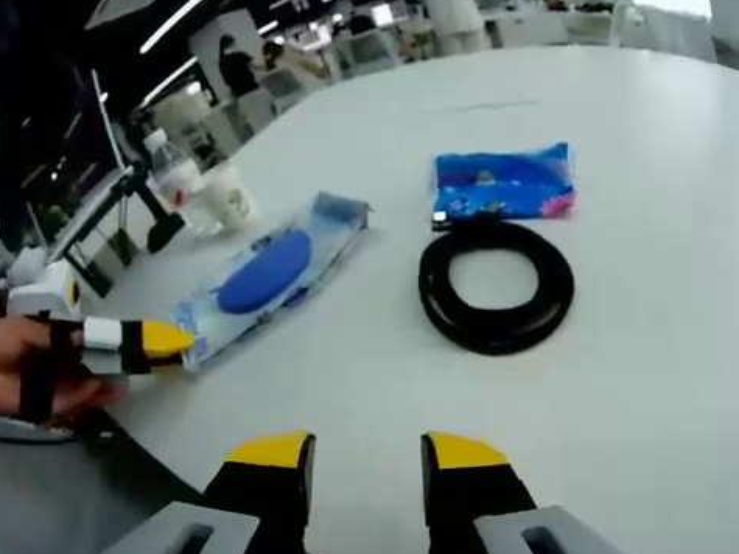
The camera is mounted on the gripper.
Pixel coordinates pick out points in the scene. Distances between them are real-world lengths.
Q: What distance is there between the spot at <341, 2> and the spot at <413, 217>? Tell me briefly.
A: Somewhere around 361.5 centimetres.
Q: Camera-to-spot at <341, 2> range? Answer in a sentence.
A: I'd estimate 254.3 centimetres.
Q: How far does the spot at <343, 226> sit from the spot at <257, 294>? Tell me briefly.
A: approx 10.0 centimetres
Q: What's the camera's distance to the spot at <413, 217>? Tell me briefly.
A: 30.1 centimetres from the camera.
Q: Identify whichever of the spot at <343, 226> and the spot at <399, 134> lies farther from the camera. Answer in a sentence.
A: I'd go with the spot at <399, 134>.
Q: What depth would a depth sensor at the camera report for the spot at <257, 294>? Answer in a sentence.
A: I'd say 27.8 centimetres.
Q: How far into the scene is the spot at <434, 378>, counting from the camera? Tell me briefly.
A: Looks like 18.2 centimetres.
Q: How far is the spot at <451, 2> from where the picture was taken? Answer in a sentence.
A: It's 189.9 centimetres away.
